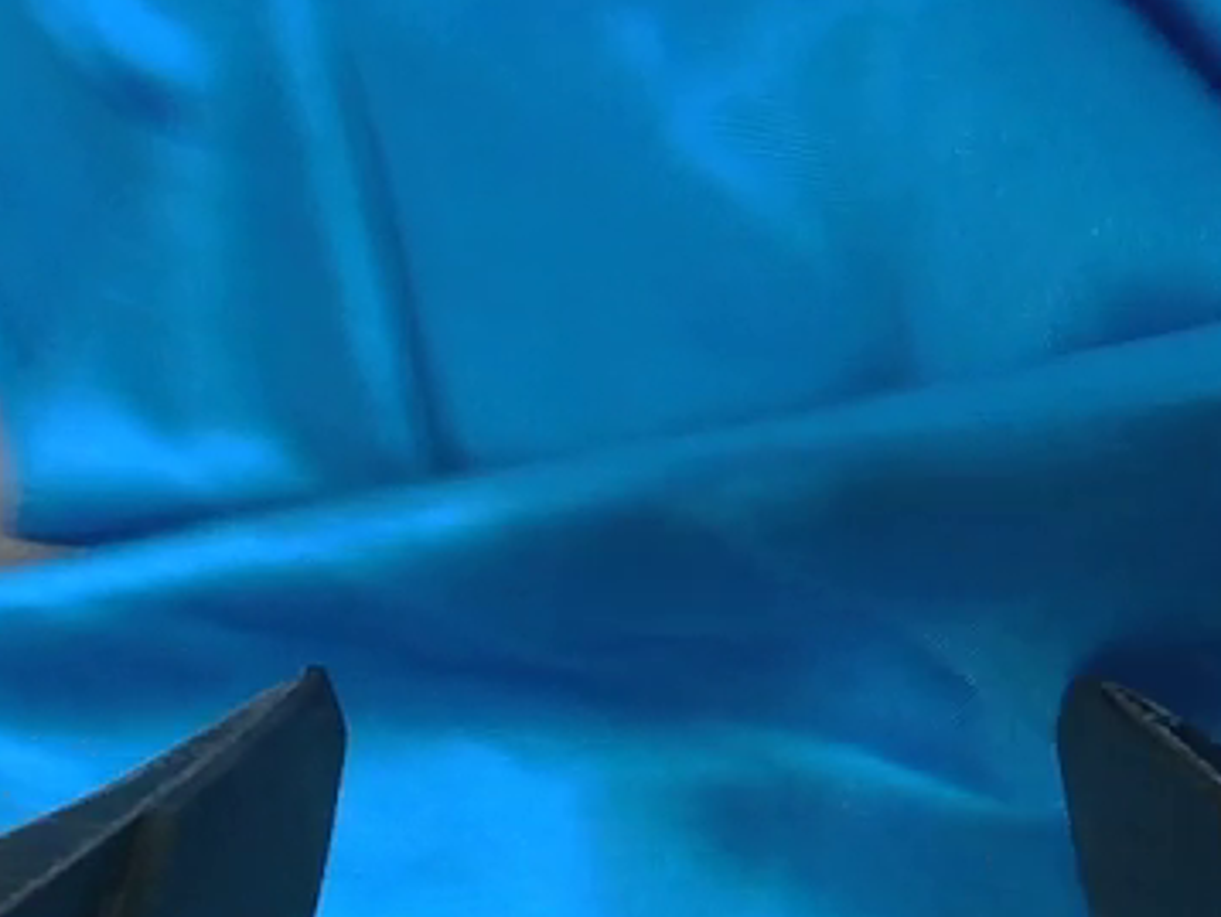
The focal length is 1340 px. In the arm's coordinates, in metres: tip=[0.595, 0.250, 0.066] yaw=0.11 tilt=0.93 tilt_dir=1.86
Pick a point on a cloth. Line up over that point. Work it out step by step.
Cloth: pixel (714, 250)
Going straight down, the gripper lands at: (748, 694)
Gap right in the picture: about -0.006 m
Gap up in the picture: about 0.061 m
Picture right, in the arm's axes = (cos(yaw), sin(yaw)) = (cos(0.11), sin(0.11)) = (0.994, 0.110)
Picture up, in the arm's axes = (-sin(yaw), cos(yaw)) = (-0.110, 0.994)
Move = gap right * picture right + gap up * picture up = -0.006 * (0.994, 0.110) + 0.061 * (-0.110, 0.994) = (-0.013, 0.060) m
Target = tip + move = (0.595, 0.250) + (-0.013, 0.060) = (0.582, 0.310) m
Length of the move = sqrt((-0.013)^2 + 0.060^2) = 0.061 m
Already lined up (within 0.02 m)? 0.061 >= 0.02, so no
